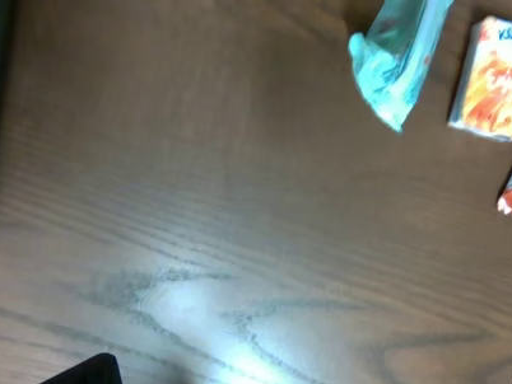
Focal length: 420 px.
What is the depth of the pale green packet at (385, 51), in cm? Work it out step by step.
Actual span ≈ 5.5 cm
Opposite edges: (350, 39), (428, 67)
Span in the image = √((428 − 350)² + (67 − 39)²) = 83 px
Distance = focal length × actual span ÷ span in the image = 420 × 5.5 ÷ 83 = 27.8 cm
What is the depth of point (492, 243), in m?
0.34
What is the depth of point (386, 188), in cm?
31.8
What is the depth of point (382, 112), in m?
0.29
